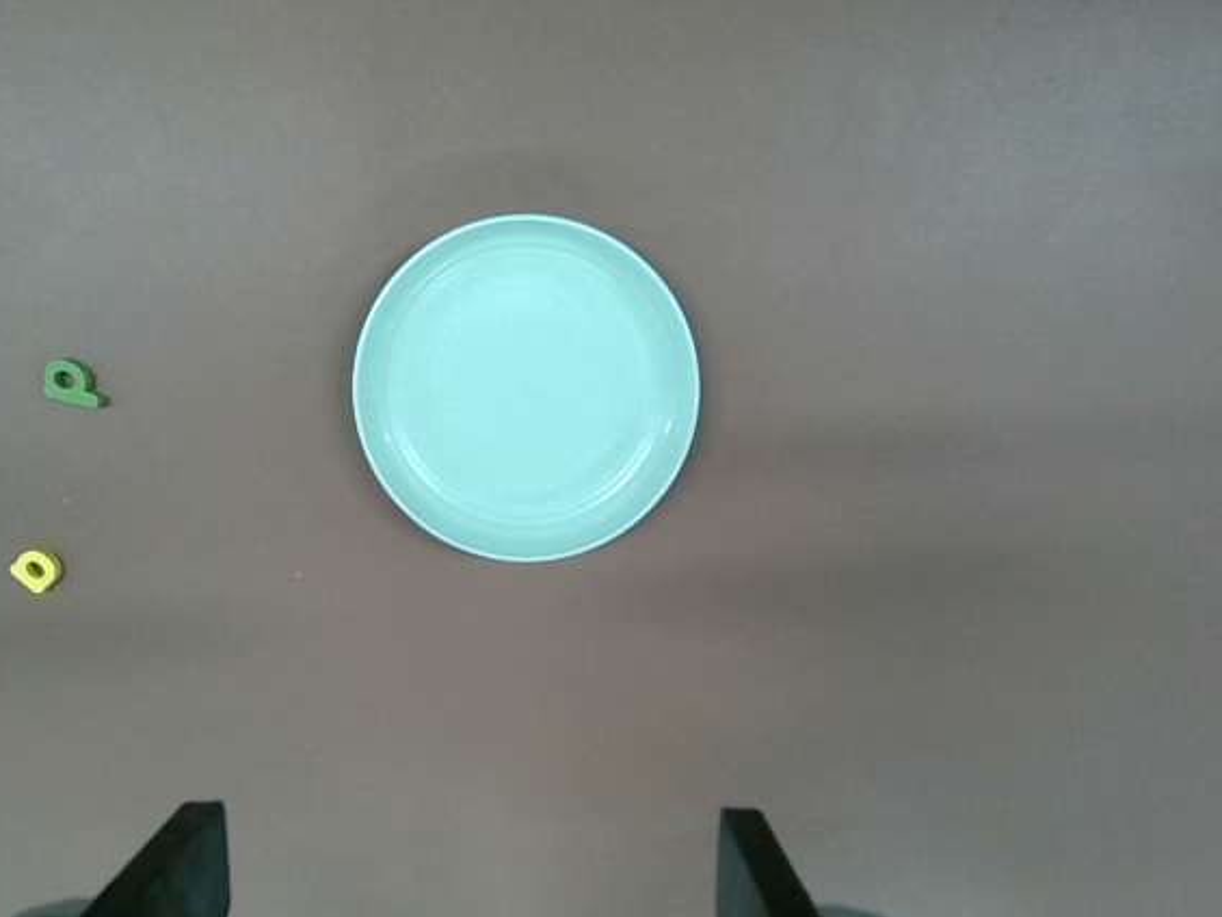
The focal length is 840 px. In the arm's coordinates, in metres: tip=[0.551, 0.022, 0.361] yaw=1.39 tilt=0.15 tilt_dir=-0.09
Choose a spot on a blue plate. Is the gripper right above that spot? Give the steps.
Blue plate: pixel (526, 366)
Spot straight below the gripper: (503, 468)
Gap right in the picture: about 0.014 m
Gap up in the picture: about 0.061 m
Picture right, in the arm's axes = (cos(yaw), sin(yaw)) = (cos(1.39), sin(1.39)) = (0.180, 0.984)
Picture up, in the arm's axes = (-sin(yaw), cos(yaw)) = (-0.984, 0.180)
Move = gap right * picture right + gap up * picture up = 0.014 * (0.180, 0.984) + 0.061 * (-0.984, 0.180) = (-0.058, 0.025) m
Target = tip + move = (0.551, 0.022) + (-0.058, 0.025) = (0.493, 0.047) m
Distance to move = sqrt((-0.058)^2 + 0.025^2) = 0.063 m
Lined up (within 0.02 m)? 0.063 >= 0.02, so no
